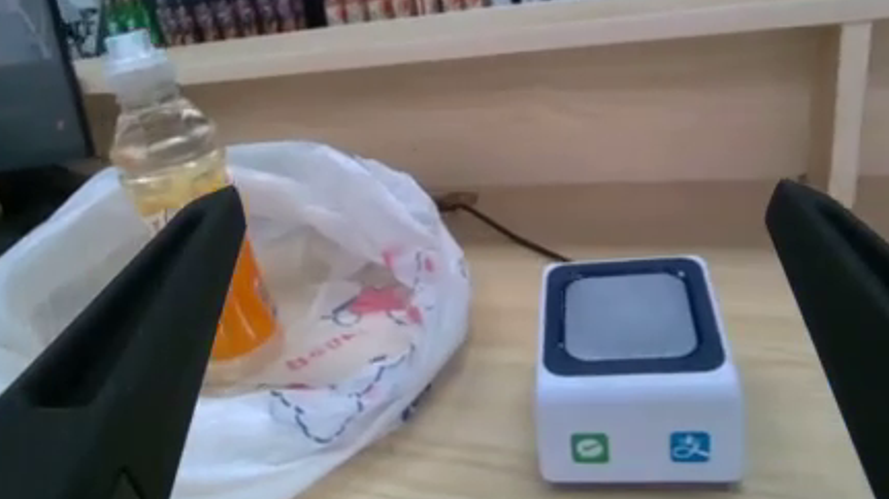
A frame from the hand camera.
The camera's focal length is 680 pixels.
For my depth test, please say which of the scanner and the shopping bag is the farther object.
the shopping bag
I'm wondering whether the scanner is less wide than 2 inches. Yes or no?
no
